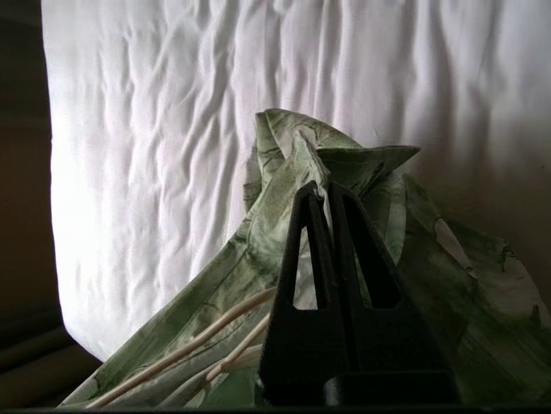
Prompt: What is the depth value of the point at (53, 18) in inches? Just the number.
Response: 23.5

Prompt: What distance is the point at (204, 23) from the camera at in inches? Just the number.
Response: 16.1

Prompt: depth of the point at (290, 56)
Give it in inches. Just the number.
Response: 13.6

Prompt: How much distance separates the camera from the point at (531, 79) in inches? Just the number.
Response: 9.1

